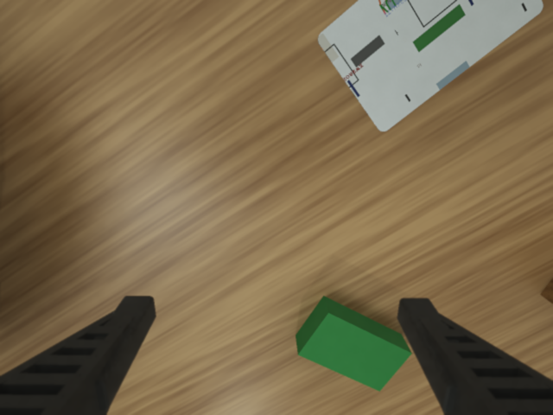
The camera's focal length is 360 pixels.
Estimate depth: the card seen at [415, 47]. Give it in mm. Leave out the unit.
160
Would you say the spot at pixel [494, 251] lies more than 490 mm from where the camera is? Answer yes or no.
No.
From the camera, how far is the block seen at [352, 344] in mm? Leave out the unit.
194
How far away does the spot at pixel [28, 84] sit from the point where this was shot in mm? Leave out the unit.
160
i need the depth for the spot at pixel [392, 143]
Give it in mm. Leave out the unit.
175
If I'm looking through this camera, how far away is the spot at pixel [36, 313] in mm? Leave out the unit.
199
